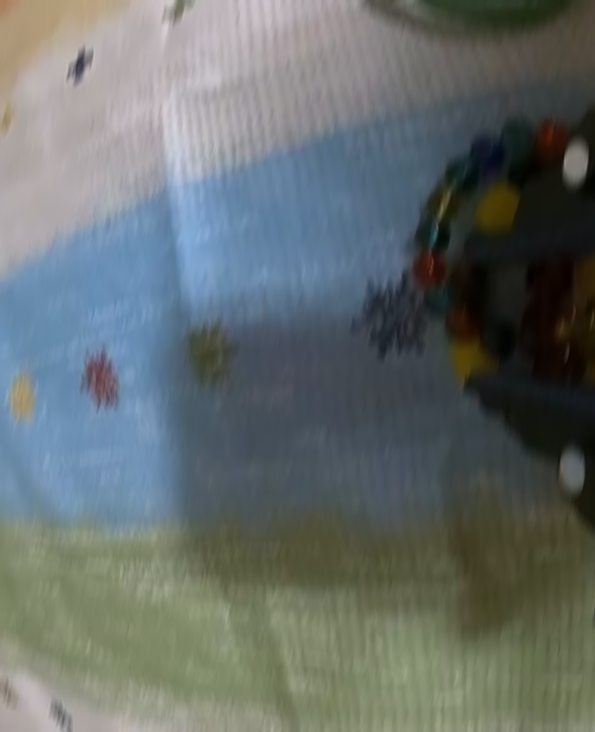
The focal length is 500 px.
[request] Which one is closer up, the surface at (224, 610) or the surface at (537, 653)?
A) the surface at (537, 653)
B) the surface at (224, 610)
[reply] A
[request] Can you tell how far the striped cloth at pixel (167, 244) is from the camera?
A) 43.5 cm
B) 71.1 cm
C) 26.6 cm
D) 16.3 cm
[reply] D
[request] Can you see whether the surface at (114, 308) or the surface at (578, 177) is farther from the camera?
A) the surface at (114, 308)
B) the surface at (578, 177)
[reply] A
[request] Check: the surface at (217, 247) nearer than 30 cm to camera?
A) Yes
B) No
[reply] A
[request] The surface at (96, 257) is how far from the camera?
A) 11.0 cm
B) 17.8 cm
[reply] B
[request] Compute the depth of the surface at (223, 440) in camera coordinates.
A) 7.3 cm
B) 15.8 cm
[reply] B
